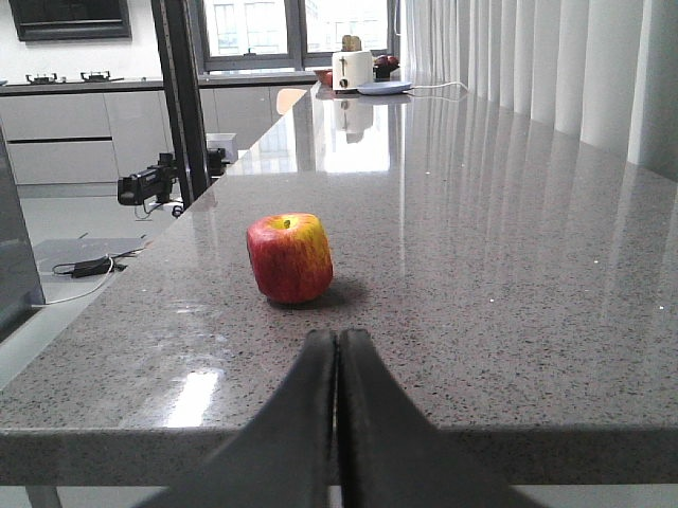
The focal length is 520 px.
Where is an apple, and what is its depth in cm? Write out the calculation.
Location: (288, 257)
Edge pixels: (282, 214), (299, 302)
Span in the image = √((299 − 282)² + (302 − 214)²) = 90 px
Actual span ≈ 7.5 cm
Depth = focal length × actual span / span in the image = 520 × 7.5 / 90 = 43.3 cm
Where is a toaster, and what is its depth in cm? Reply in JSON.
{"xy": [350, 69], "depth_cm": 220.7}
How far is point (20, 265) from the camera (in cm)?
225.6
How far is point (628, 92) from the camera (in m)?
0.893
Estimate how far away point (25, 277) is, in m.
2.288
